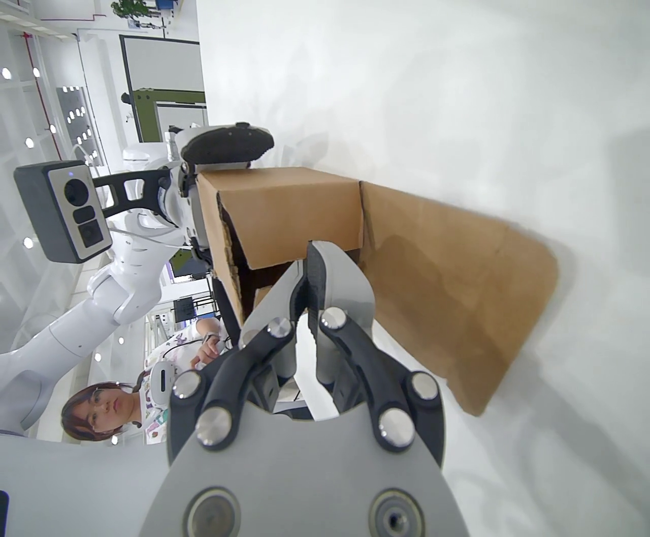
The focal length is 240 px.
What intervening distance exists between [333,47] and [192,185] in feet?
0.431

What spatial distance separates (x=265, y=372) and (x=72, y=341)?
1.926ft

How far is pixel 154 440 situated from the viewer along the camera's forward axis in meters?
0.744

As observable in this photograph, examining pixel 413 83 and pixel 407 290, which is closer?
pixel 413 83

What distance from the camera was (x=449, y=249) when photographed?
95mm

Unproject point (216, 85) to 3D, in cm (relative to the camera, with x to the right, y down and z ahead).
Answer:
(-17.5, -27.6, 39.4)

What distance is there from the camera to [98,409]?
701 mm

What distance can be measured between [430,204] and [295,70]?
0.147 metres

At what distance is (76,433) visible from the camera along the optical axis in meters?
0.653

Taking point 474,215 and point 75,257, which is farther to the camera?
point 75,257

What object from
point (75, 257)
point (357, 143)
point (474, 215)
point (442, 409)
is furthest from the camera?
point (75, 257)

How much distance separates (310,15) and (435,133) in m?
0.122

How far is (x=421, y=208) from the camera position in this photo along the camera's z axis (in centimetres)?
10.3

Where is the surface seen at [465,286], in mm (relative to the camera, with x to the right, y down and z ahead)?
(56, 14, 92)

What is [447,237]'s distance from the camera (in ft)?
0.312

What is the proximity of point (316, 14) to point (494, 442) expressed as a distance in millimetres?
236

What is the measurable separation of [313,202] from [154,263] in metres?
0.353

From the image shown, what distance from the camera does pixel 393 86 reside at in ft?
0.334

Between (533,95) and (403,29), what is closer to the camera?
(533,95)

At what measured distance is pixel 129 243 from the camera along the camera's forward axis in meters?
0.327

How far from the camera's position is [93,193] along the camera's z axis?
0.165 m

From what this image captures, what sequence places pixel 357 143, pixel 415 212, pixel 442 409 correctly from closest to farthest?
pixel 442 409 → pixel 415 212 → pixel 357 143

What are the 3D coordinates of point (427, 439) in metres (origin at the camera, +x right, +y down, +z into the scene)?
(0.026, 0.046, 0.056)
